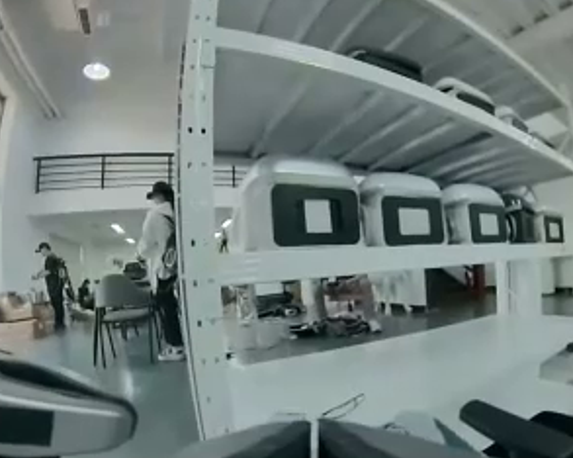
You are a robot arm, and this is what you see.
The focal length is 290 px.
Can you tell me whether the point at x=476, y=345 or the point at x=208, y=398 is closer to the camera? Tell me briefly.
The point at x=208, y=398, it seems.
Can you tell me whether the point at x=497, y=42 or the point at x=444, y=335 is closer to the camera? Tell me briefly.
The point at x=497, y=42, it seems.
I want to know how far the point at x=300, y=151 is from the camera. Tell me briefly.
Depth: 113.3cm.
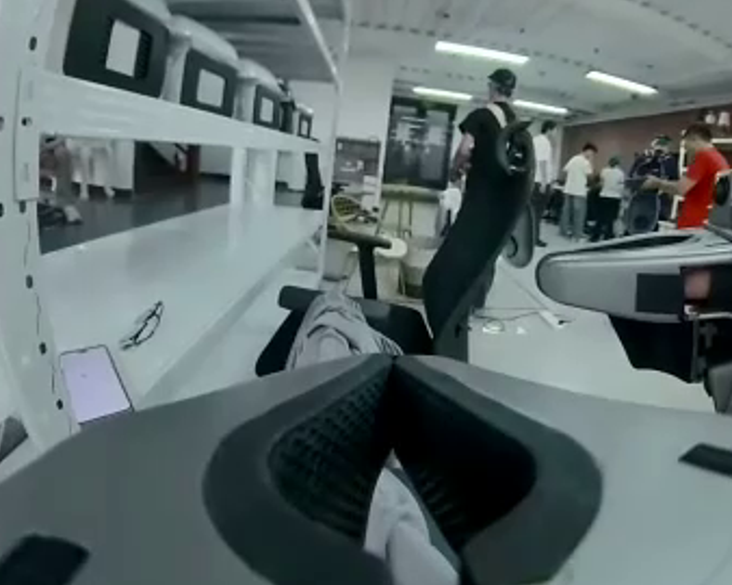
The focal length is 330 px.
Can you tell me whether the point at x=109, y=289 or the point at x=555, y=96 is closer to the camera? Tell me briefly.
The point at x=109, y=289, it seems.
Can you tell me whether the point at x=148, y=358 or the point at x=213, y=241 is closer to the camera? Tell me briefly.
The point at x=148, y=358, it seems.
I want to know how far the point at x=587, y=33 is from the camera. Tell me briefly.
Depth: 250.6cm.
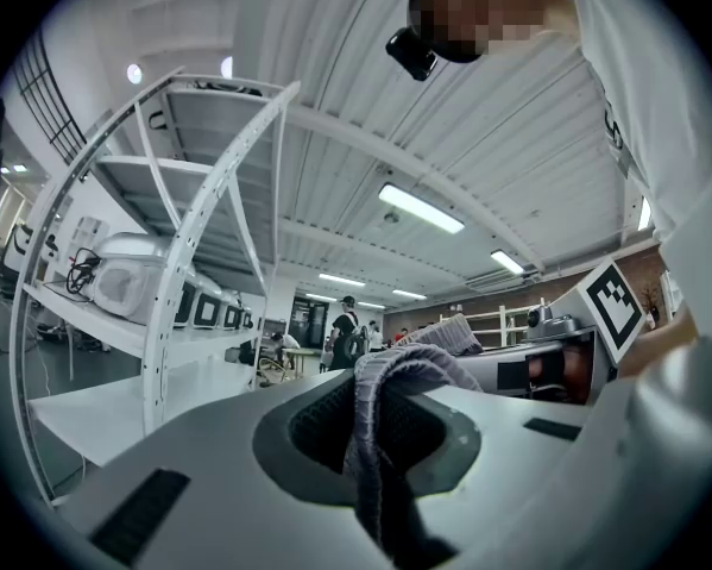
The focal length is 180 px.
Can you tell me whether the point at x=457, y=180 or the point at x=367, y=299 is closer to the camera? Tell me briefly.
The point at x=457, y=180, it seems.
Can you tell me whether the point at x=250, y=167 or the point at x=232, y=169 is closer to the camera? Tell me briefly.
The point at x=232, y=169, it seems.
I want to know how far the point at x=354, y=129 is from the camera. Tell me briefly.
Depth: 132.4cm.
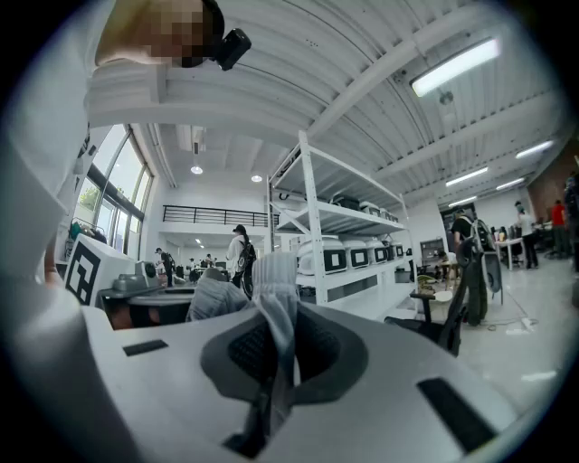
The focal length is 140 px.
Can you tell me whether the point at x=391, y=154 or the point at x=223, y=234 is closer to the camera? Tell me briefly.
The point at x=391, y=154, it seems.
Can you tell me whether the point at x=250, y=207 or the point at x=319, y=170 is closer to the camera? Tell me briefly.
The point at x=319, y=170, it seems.
I want to know how far the point at x=269, y=164 is from the camera. Tell me briefly.
Depth: 497.1cm.
